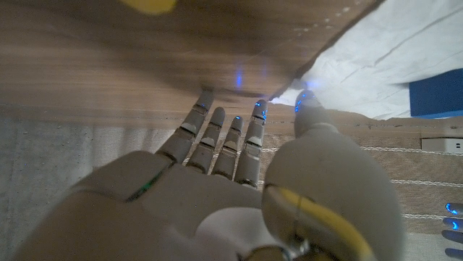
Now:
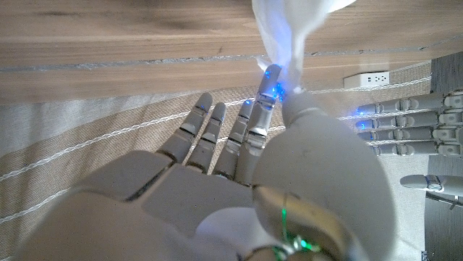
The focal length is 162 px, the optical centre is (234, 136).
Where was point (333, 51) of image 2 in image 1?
[421, 126]
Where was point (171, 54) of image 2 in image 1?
[274, 119]
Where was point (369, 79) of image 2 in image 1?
[458, 145]
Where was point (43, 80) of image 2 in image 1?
[175, 122]
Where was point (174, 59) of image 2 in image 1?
[272, 121]
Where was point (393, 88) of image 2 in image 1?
out of view
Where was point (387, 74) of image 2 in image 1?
out of view
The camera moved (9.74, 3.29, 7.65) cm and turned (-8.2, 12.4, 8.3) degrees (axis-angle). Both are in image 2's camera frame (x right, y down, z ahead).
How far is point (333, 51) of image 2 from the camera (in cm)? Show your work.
Match in image 1: (421, 126)
Lens distortion: small, but non-square pixels can throw off triangulation
Depth ≈ 31.9 cm
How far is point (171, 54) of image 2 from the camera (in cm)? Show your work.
Match in image 1: (274, 119)
Lens distortion: small, but non-square pixels can throw off triangulation
Depth ≈ 24.9 cm
